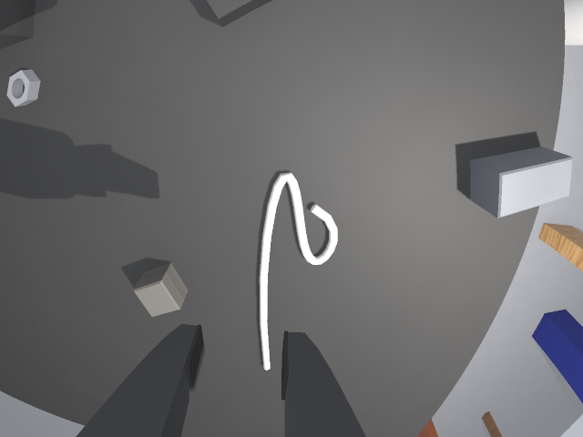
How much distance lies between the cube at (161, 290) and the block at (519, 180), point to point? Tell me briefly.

About 26.8 centimetres.

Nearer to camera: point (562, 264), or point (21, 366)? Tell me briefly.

Point (21, 366).

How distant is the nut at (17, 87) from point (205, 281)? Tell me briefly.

About 22.7 centimetres apart.

